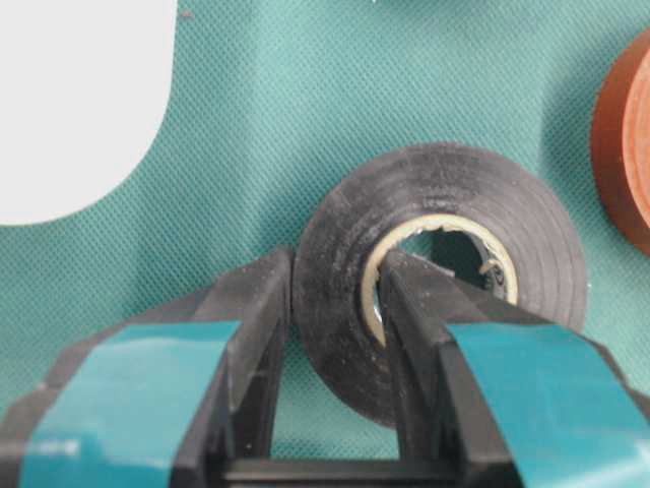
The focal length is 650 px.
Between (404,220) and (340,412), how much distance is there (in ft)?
0.178

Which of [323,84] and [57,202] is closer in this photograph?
[57,202]

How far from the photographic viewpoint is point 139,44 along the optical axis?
0.127m

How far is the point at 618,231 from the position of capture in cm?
17.1

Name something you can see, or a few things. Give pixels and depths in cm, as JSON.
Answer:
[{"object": "black tape roll", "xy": [532, 238], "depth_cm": 16.2}]

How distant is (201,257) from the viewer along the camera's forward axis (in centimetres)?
16.9

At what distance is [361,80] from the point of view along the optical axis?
0.168 meters

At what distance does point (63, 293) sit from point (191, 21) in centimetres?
7.8

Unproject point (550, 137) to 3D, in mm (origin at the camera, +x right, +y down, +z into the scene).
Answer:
(62, -27, 170)

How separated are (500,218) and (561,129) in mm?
31

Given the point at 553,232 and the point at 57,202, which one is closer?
the point at 57,202

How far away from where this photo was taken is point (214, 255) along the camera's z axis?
169 millimetres

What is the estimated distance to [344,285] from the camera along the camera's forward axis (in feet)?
0.528

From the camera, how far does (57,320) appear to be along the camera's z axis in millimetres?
168

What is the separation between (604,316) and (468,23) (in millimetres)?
85

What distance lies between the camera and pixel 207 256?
0.169 metres

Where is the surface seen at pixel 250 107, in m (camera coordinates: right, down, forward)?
(-0.017, -0.034, 0.167)

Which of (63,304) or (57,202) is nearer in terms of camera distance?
(57,202)
